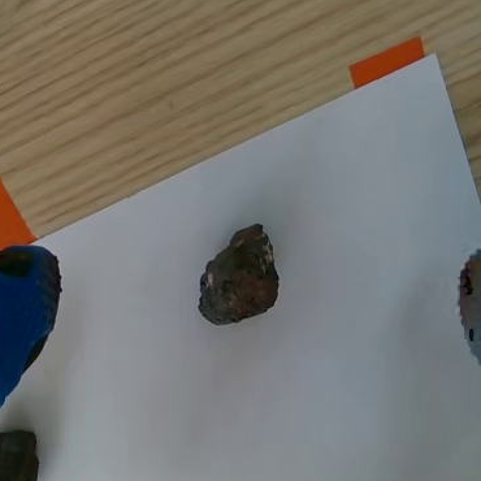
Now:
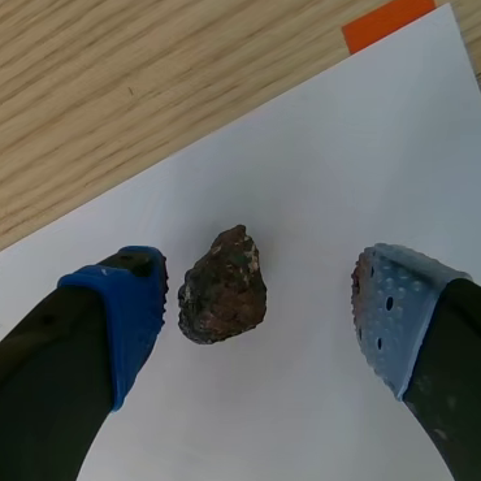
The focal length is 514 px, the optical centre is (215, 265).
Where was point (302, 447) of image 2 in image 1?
[294, 423]
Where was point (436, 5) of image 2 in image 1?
[425, 54]
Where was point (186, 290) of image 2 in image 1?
[209, 277]
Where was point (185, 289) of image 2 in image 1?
[207, 276]
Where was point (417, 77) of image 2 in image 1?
[408, 110]
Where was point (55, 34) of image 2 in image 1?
[110, 54]
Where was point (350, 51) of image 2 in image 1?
[355, 86]
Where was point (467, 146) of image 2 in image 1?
[445, 169]
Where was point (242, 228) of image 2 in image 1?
[259, 226]
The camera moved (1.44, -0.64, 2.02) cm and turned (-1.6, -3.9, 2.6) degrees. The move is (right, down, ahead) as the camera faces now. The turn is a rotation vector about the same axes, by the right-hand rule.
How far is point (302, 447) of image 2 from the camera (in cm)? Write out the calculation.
Match in image 1: (294, 423)
Lens distortion: small
With the camera's turn undone = (294, 423) rotated by (1.6, 3.9, -2.6) degrees = (336, 405)
Disparity in y = 405 - 447 = -42 px
Pixels from centre = 405 - 265 = 140 px
Depth = (focal length * move down - pixels from centre * move ahead) / disparity = (514 * (-0.64) - 140 * 2.02) / (-42) = (-328.96 - 282.8) / (-42) = -611.76 / (-42) = 14.6 cm
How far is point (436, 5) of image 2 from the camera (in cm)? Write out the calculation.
Match in image 1: (425, 54)
Lens distortion: small
With the camera's turn undone = (425, 54) rotated by (1.6, 3.9, -2.6) degrees = (459, 20)
Disparity in x = 459 - 436 = 23 px
Pixels from centre = 459 - 215 = 244 px
Depth = (focal length * move right - pixels from centre * move ahead) / disparity = (514 * 1.44 - 244 * 2.02) / 23 = (740.16 - 492.88) / 23 = 247.28 / 23 = 10.8 cm
